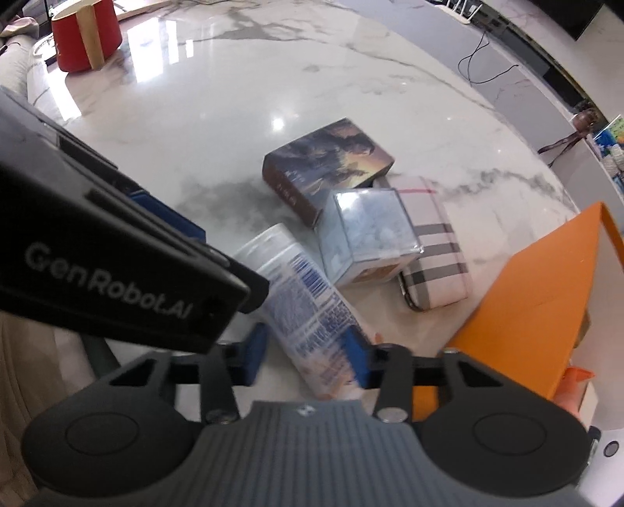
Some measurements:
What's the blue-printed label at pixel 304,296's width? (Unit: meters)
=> 0.038m.
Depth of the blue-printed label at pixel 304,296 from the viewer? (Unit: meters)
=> 0.146m.
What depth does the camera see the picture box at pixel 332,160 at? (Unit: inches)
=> 7.8in.
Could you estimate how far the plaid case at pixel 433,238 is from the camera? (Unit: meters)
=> 0.195m.
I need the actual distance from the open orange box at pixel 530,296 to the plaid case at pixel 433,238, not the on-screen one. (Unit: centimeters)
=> 8.2cm.
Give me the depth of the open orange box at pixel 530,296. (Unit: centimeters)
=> 14.1cm.
